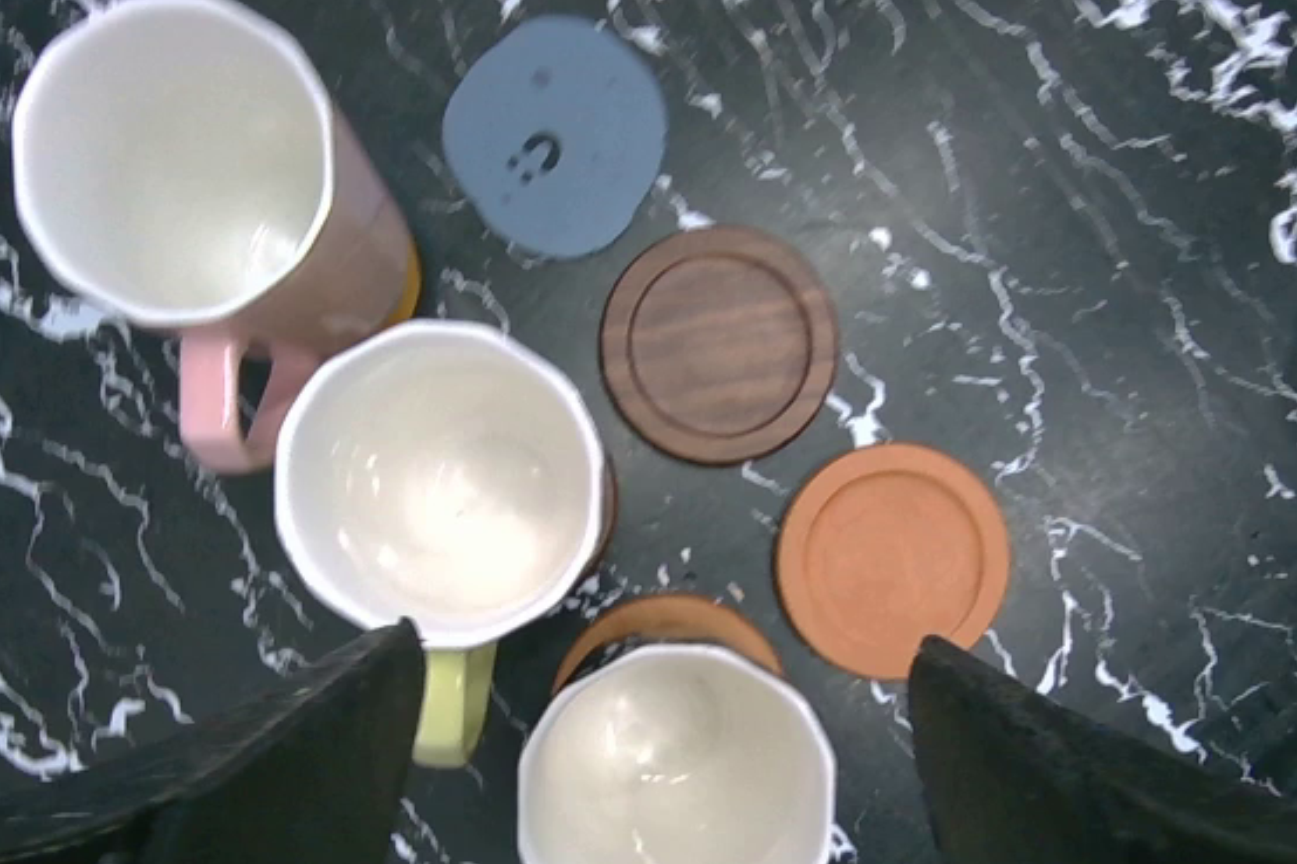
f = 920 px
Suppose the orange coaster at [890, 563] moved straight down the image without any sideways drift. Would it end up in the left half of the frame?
No

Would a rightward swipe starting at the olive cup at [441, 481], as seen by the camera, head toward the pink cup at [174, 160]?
No

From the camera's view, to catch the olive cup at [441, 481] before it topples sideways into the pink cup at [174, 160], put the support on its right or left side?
Left

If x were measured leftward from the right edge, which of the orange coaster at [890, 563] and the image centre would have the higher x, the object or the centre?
The centre

